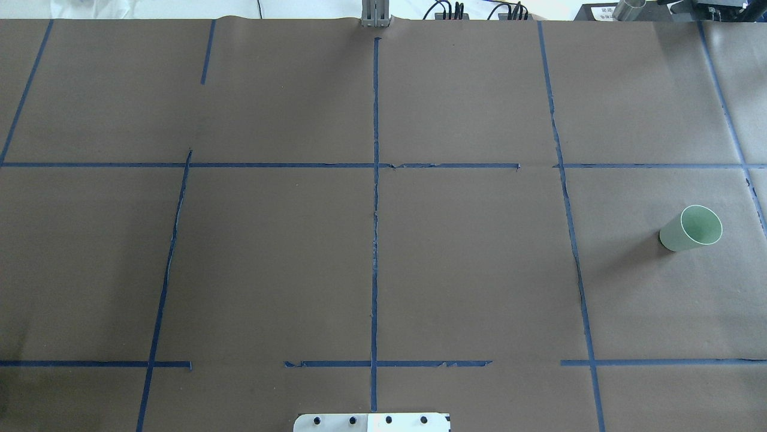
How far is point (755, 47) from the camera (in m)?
1.022
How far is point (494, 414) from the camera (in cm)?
73.1
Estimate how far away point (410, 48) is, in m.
1.016
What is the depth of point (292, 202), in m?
0.867
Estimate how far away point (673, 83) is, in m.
0.979
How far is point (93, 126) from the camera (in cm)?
92.9
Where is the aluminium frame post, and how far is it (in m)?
(375, 13), 0.989 m
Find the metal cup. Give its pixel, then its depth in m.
(627, 10), 1.068 m
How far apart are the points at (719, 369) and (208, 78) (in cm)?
120.8
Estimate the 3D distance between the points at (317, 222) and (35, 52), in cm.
81.2
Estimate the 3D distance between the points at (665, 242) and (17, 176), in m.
1.341
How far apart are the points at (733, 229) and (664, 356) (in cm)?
32.0
